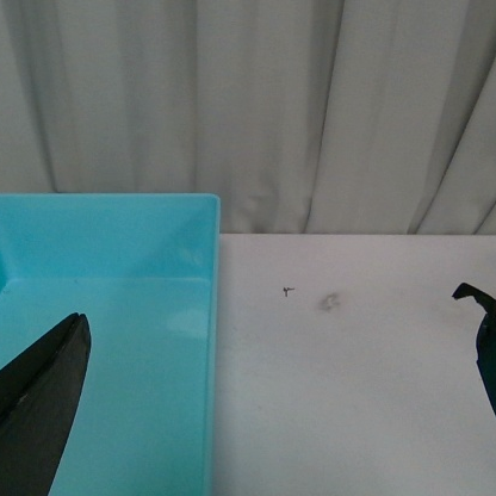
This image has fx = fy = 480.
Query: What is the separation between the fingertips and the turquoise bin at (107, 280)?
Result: About 0.445 m.
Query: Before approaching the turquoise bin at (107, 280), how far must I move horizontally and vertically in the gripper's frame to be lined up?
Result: 0.143 m left and 0.251 m down.
